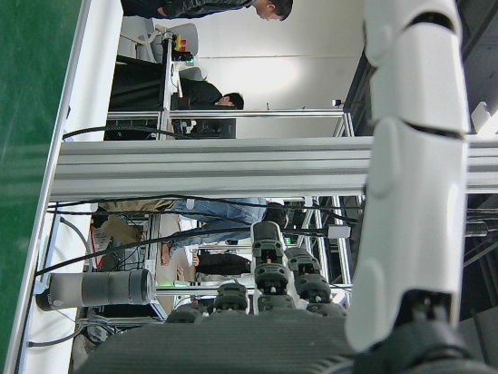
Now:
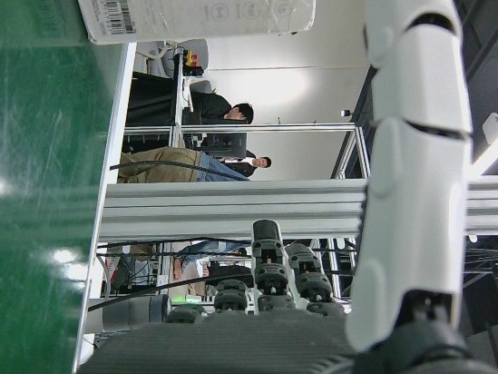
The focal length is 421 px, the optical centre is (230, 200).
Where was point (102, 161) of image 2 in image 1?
[58, 101]
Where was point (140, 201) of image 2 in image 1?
[108, 158]
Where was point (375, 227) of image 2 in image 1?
on the gripper
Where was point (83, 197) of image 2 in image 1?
[32, 130]
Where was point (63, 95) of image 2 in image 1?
[6, 18]
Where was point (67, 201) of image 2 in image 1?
[12, 128]
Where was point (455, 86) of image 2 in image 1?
on the gripper
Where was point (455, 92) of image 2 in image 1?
on the gripper
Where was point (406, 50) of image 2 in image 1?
on the gripper
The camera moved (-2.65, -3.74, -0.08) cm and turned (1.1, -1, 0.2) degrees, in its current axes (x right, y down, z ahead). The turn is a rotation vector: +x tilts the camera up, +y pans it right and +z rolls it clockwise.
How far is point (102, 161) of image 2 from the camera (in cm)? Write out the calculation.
In image 1: (58, 101)
Lens distortion: small
Corrected for the turn = (58, 101) rotated by (-1.1, 1, -0.2) degrees = (67, 111)
Disparity in y = 111 - 161 = -50 px
Pixels from centre = 111 - 200 = -89 px
Depth = (focal length * move down - pixels from centre * move ahead) / disparity = (421 * (-3.74) - (-89) * (-0.08)) / (-50) = (-1574.54 - 7.12) / (-50) = -1581.66 / (-50) = 31.6 cm
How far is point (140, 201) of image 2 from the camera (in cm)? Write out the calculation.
In image 1: (108, 158)
Lens distortion: small
Corrected for the turn = (108, 158) rotated by (-1.1, 1, -0.2) degrees = (116, 167)
Disparity in y = 167 - 201 = -34 px
Pixels from centre = 167 - 200 = -33 px
Depth = (focal length * move down - pixels from centre * move ahead) / disparity = (421 * (-3.74) - (-33) * (-0.08)) / (-34) = (-1574.54 - 2.64) / (-34) = -1577.18 / (-34) = 46.4 cm
